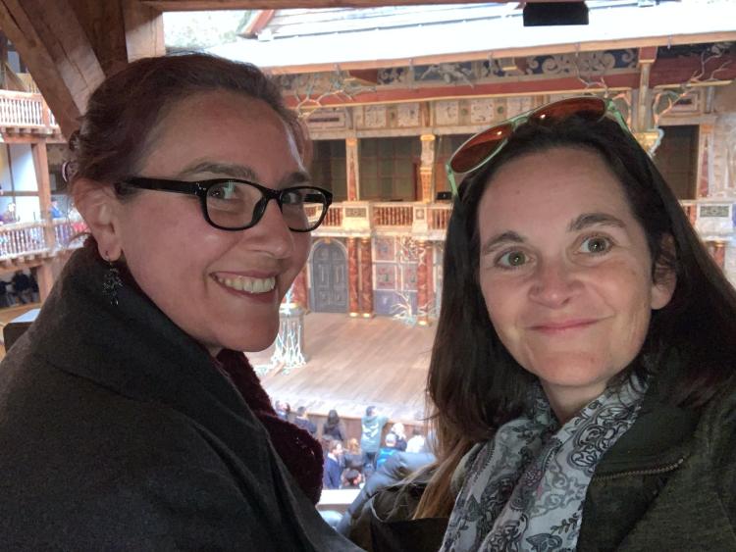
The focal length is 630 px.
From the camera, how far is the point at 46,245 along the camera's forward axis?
9891 mm

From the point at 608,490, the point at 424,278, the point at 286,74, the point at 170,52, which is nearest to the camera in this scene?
the point at 608,490

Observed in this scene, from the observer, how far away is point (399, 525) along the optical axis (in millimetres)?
1177

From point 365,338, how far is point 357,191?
2580 mm

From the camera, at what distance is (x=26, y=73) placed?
31.4 ft

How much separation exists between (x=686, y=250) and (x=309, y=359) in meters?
9.01

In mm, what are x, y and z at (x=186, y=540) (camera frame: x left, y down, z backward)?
(212, 310, -739)

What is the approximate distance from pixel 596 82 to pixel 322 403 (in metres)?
5.34

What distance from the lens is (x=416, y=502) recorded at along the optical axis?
1383 millimetres

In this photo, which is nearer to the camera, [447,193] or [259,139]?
[259,139]

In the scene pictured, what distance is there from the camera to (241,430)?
94 cm

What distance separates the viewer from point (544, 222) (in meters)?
0.97

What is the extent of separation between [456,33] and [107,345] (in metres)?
7.47

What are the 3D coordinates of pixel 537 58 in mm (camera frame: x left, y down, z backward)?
(-2174, -2797, -8109)

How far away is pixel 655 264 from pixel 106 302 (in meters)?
0.85

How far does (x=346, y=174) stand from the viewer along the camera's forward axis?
37.2 ft

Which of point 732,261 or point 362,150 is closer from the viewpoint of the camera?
point 732,261

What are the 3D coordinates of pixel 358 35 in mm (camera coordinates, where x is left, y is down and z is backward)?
(126, -3239, -8508)

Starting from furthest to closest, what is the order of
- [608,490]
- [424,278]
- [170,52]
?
[424,278] > [170,52] > [608,490]

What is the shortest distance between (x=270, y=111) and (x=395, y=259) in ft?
32.4

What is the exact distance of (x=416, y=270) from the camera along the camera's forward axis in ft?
35.1

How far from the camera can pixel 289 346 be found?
964 cm
